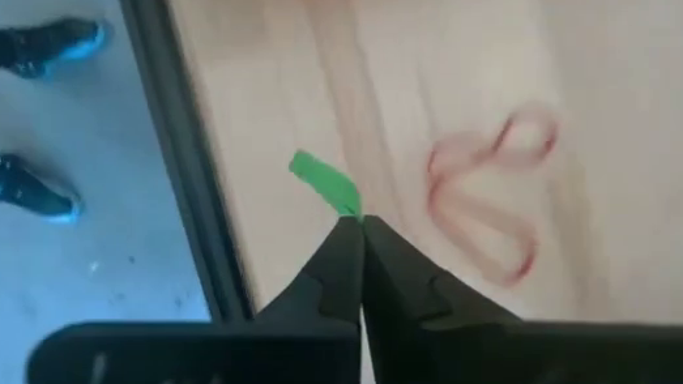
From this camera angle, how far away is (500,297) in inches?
9.36

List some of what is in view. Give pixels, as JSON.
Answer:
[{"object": "green scrap", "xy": [325, 183]}]

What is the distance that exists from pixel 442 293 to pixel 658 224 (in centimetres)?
22.0

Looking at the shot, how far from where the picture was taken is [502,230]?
0.235 m

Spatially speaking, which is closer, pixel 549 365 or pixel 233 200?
pixel 549 365

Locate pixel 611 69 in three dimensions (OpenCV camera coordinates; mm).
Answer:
(139, -63, 227)

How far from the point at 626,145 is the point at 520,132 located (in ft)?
0.179

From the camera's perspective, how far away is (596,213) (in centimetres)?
23.4

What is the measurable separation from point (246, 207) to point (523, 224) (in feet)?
0.491

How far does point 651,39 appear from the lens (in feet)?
0.740

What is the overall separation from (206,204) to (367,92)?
0.107m

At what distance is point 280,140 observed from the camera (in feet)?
0.759

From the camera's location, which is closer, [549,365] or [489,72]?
[549,365]

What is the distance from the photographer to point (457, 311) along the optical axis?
0.066 m

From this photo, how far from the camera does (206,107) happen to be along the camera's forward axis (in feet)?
0.757

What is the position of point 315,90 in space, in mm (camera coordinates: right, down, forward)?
(-15, -55, 229)

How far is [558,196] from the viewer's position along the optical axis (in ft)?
0.763

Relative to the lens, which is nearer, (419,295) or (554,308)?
(419,295)
